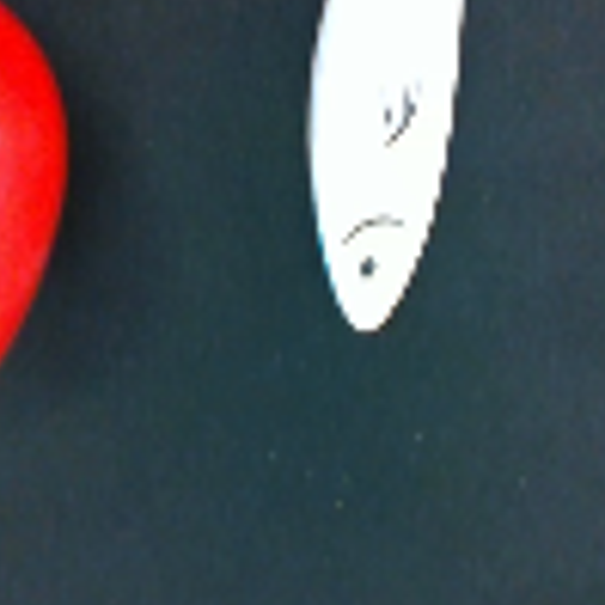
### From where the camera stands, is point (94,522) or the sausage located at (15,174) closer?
the sausage located at (15,174)

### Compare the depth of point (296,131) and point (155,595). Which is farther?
point (155,595)

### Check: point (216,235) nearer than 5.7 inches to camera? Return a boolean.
false

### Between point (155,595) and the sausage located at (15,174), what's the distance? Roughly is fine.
5 inches

